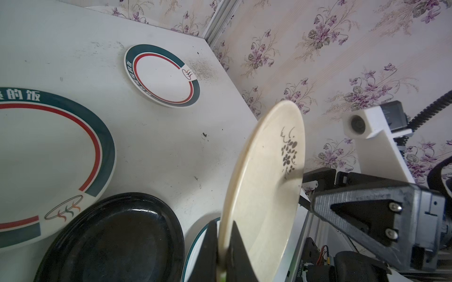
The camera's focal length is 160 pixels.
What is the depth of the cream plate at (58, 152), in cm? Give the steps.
Real size ≈ 16.9 cm
Edge pixels: (58, 95), (58, 230)
Size in the image = 230 - 95 = 135 px
Depth = focal length · real size / size in the image = 160 · 16.9 / 135 = 20.0 cm
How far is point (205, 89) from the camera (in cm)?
48.1
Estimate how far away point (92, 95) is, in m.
0.27
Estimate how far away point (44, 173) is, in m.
0.19
